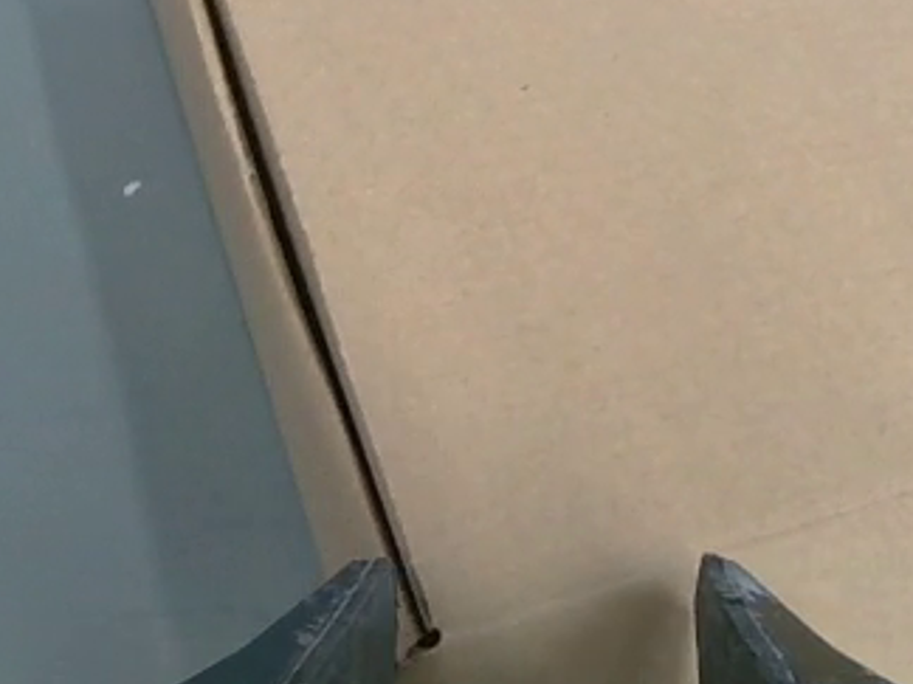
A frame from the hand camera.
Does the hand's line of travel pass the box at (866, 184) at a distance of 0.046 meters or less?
No.
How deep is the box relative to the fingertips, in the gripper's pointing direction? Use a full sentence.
The forward offset of the box from the gripper's fingertips along the gripper's axis is 0.080 meters.
